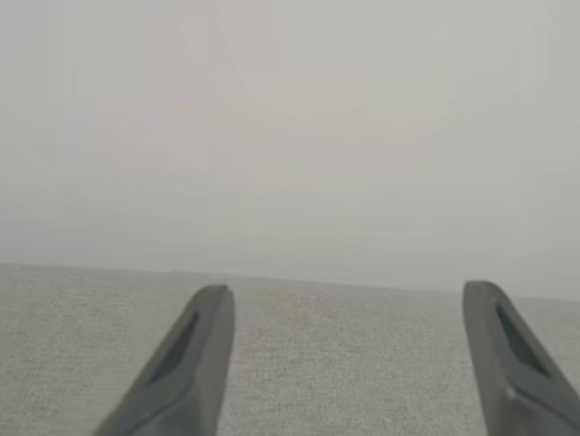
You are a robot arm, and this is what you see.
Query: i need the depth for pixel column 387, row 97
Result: About 57.3 cm from the camera.
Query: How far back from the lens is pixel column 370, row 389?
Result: The camera is 33.1 cm from pixel column 370, row 389.
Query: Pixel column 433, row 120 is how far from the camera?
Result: Pixel column 433, row 120 sits about 58.7 cm away.
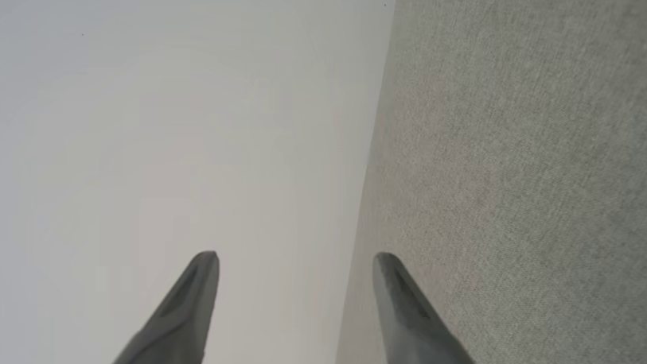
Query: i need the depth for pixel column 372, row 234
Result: About 37.5 cm from the camera.
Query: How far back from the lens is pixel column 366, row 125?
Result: The camera is 61.9 cm from pixel column 366, row 125.
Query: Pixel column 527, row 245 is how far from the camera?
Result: Pixel column 527, row 245 sits about 16.9 cm away.
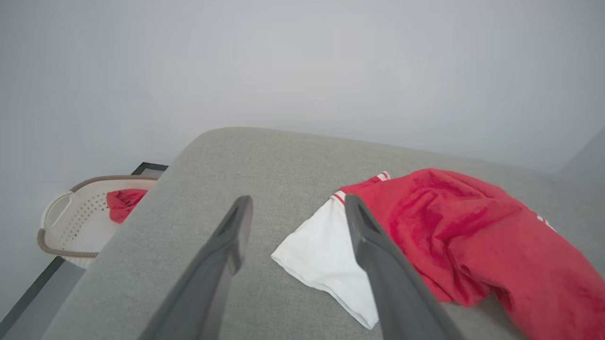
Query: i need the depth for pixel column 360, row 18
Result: About 44.7 cm from the camera.
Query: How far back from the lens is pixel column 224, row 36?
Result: The camera is 50.0 cm from pixel column 224, row 36.
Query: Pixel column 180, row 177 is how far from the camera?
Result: Pixel column 180, row 177 sits about 37.7 cm away.
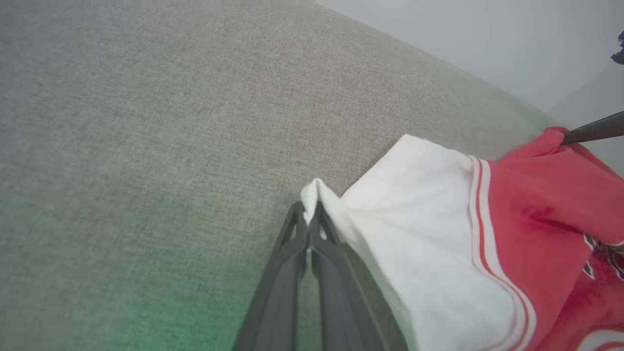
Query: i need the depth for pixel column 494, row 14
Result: About 43.4 cm from the camera.
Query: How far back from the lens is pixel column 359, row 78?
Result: The camera is 19.4 cm from pixel column 359, row 78.
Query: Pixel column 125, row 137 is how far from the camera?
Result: Pixel column 125, row 137 sits about 11.5 cm away.
